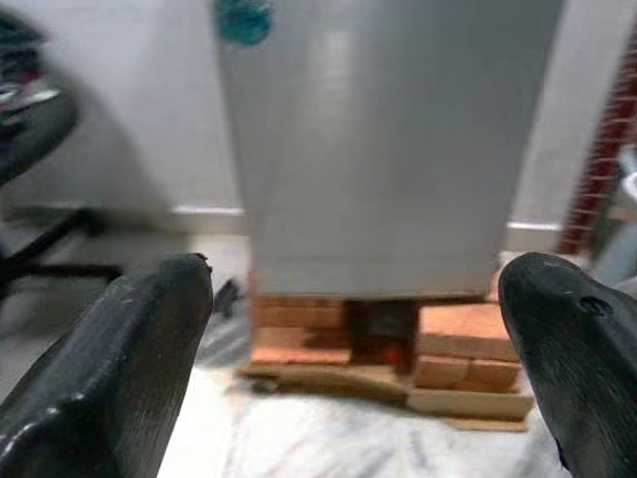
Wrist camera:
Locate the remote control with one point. I don't see the remote control anywhere in the frame.
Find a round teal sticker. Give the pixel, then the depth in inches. (243,15), 23.6 in
